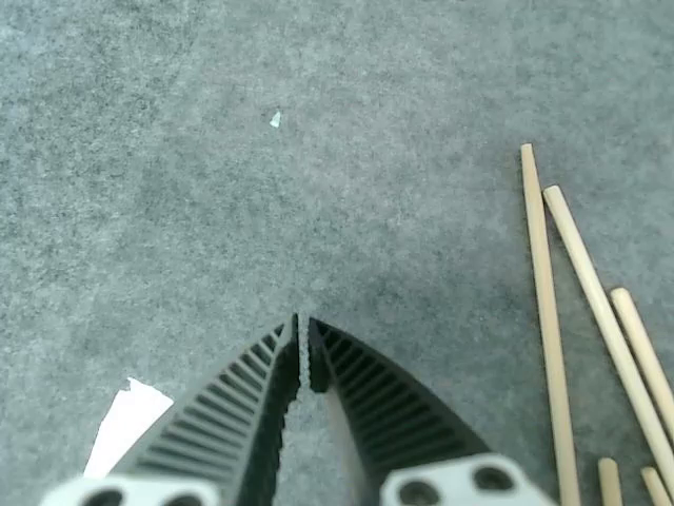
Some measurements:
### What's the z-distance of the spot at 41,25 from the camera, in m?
0.187

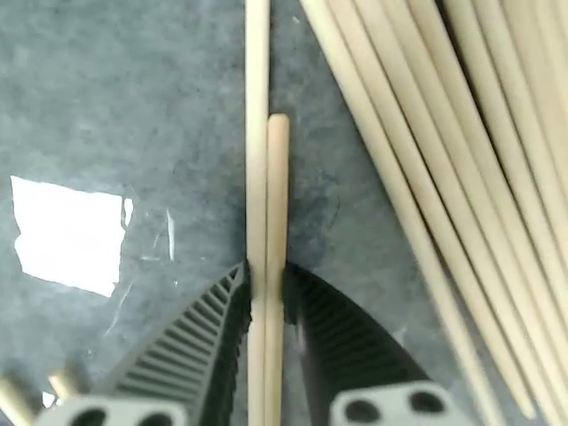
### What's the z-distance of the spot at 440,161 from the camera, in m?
0.114

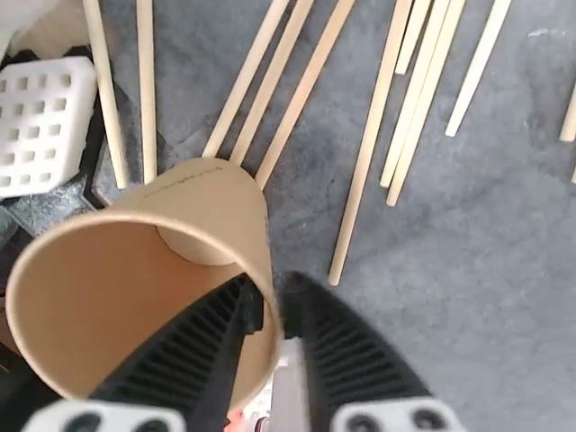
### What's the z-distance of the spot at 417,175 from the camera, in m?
0.194

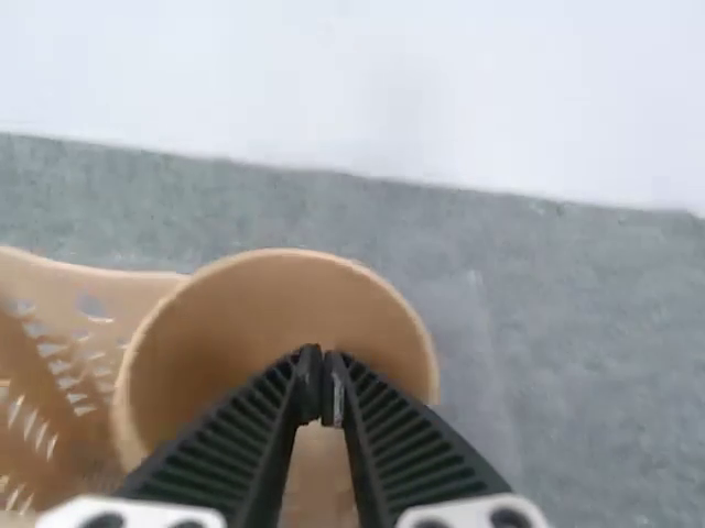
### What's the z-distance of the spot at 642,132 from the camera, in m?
0.447

